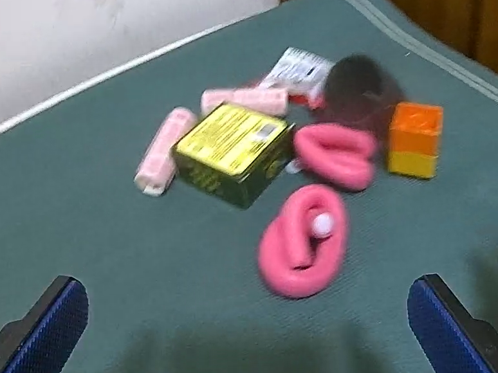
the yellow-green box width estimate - 6.8 centimeters
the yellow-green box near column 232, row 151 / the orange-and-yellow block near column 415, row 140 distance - 11.8 centimeters
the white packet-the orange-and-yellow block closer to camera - the orange-and-yellow block
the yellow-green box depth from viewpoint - 25.7 centimeters
